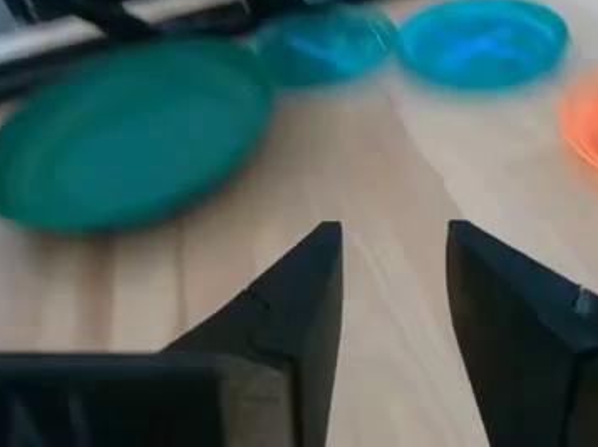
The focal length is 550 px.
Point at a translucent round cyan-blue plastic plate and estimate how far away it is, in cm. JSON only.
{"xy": [483, 42], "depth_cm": 51.6}
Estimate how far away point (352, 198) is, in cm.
38.7
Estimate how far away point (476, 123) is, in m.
0.431
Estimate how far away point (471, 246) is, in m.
0.091
